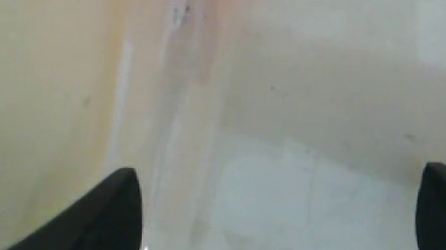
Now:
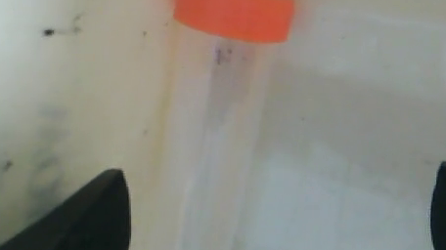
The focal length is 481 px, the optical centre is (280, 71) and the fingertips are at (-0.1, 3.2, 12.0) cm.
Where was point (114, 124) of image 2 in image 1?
[45, 94]
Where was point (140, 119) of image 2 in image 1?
[79, 86]
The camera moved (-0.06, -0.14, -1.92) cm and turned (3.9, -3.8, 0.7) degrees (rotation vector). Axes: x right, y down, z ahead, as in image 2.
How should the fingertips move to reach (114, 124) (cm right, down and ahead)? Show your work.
Match in image 1: (45, 94)
Lens distortion: small
With the camera's turn undone = (45, 94) rotated by (-3.9, 3.8, -0.7) degrees = (83, 128)
Shift in x = 83 - 114 = -31 px
Pixels from centre = 83 - 280 = -197 px
Depth = (focal length * move right - pixels from centre * move ahead) / shift = (481 * (-0.06) - (-197) * (-1.92)) / (-31) = (-28.86 - 378.24) / (-31) = -407.1 / (-31) = 13.1 cm
Right of the camera = (x - centre x) * depth / focal length = (114 - 280) * 13.1 / 481 = -4.5 cm
Down from the camera = (y - centre y) * depth / focal length = (124 - 71) * 13.1 / 481 = 1.4 cm
From the fingertips = (right, down, depth) - fingertips = (-4.5, 1.4, 13.1) - (-0.1, 3.2, 12.0) = (-4.4, -1.8, 1.1) cm
If I closed now, would that point be between the fingertips? no
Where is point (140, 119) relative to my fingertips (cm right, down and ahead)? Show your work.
Match in image 1: (79, 86)
Lens distortion: small
With the camera's turn undone = (79, 86) rotated by (-3.9, 3.8, -0.7) degrees = (115, 120)
Shift in x = 115 - 140 = -25 px
Pixels from centre = 115 - 280 = -165 px
Depth = (focal length * move right - pixels from centre * move ahead) / shift = (481 * (-0.06) - (-165) * (-1.92)) / (-25) = (-28.86 - 316.8) / (-25) = -345.66 / (-25) = 13.8 cm
Right of the camera = (x - centre x) * depth / focal length = (140 - 280) * 13.8 / 481 = -4.0 cm
Down from the camera = (y - centre y) * depth / focal length = (119 - 71) * 13.8 / 481 = 1.4 cm
From the fingertips = (right, down, depth) - fingertips = (-4.0, 1.4, 13.8) - (-0.1, 3.2, 12.0) = (-3.9, -1.8, 1.8) cm
If I closed now, would that point be between the fingertips? no
